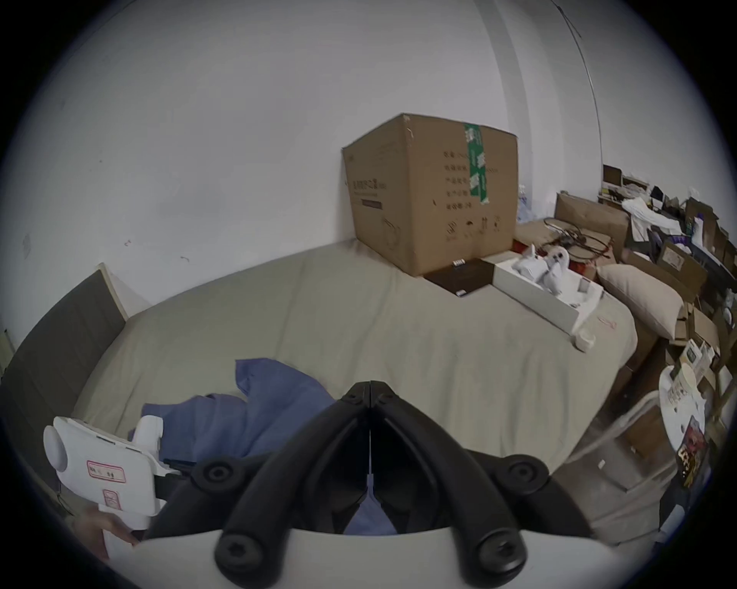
| the spot at pixel (295, 215) distance from viewpoint | 1005mm. |
| lens-to-spot at pixel (353, 196) distance | 1000mm. |
| additional distance the spot at pixel (255, 253) beyond the spot at pixel (503, 391) | 715mm. |
